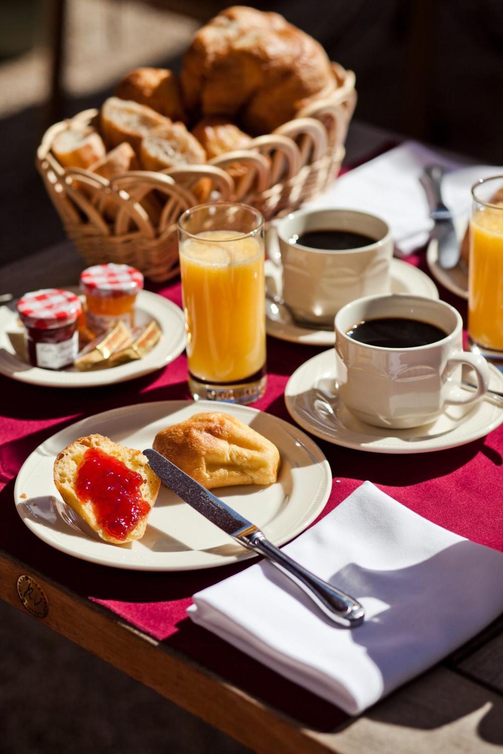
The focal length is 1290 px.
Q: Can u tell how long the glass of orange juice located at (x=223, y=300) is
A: 5.6in
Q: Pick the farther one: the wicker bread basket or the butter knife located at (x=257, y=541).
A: the wicker bread basket
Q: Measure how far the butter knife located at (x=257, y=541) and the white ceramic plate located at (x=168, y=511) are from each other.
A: 3.2in
